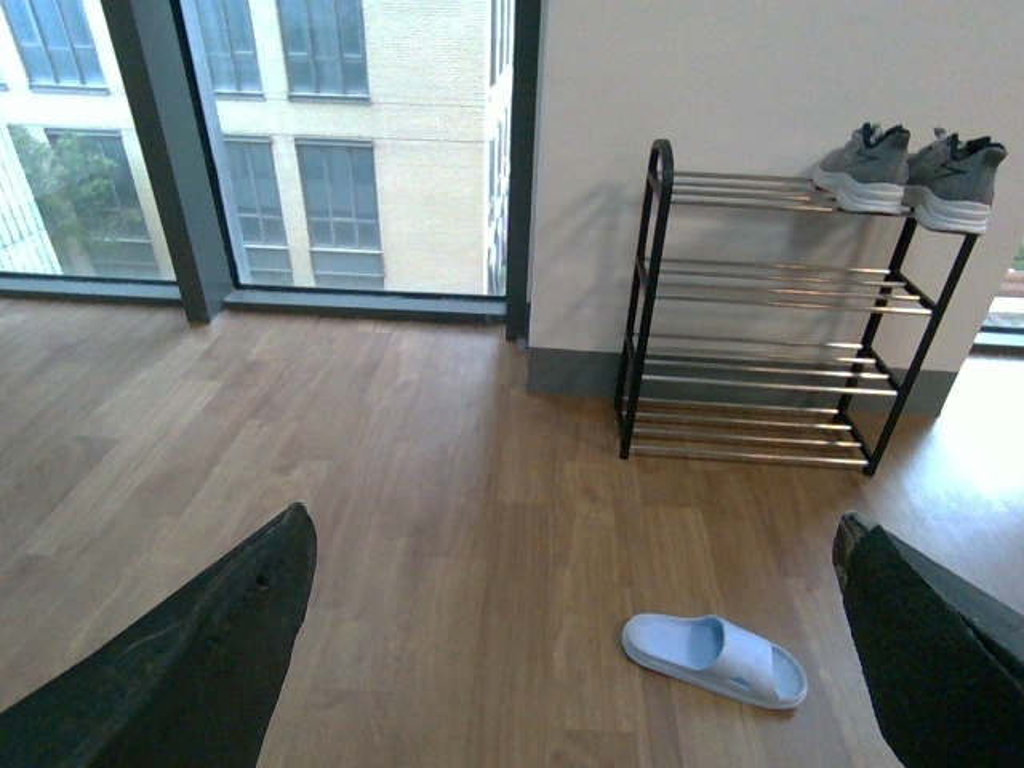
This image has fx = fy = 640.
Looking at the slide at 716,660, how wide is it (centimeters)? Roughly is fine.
8 cm

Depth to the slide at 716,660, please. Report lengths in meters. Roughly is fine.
0.75 m

